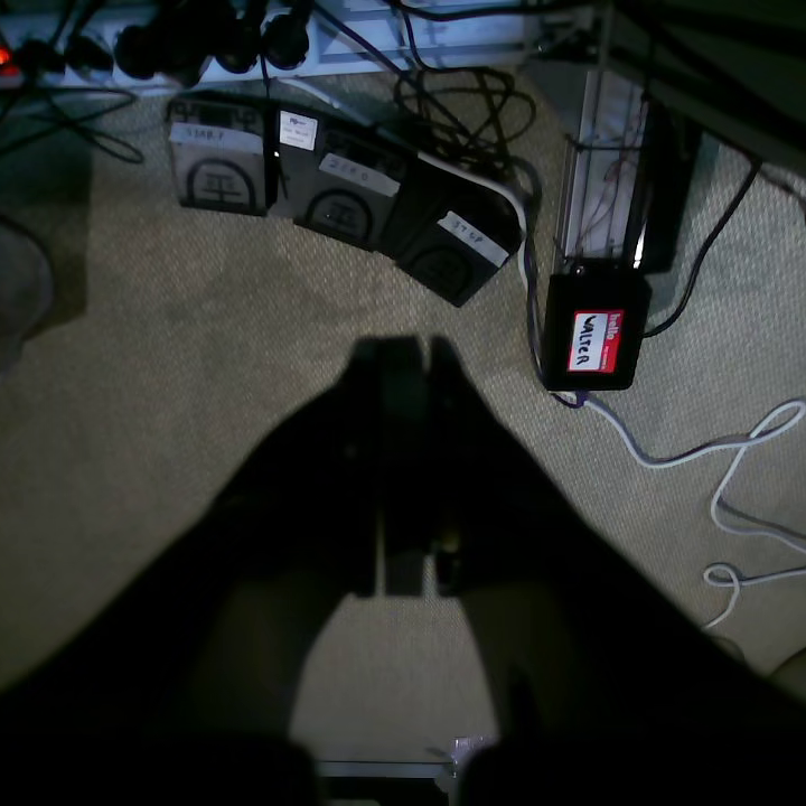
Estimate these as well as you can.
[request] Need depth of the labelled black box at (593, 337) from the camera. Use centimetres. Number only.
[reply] 64.2
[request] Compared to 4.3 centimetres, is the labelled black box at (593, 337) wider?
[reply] Yes.
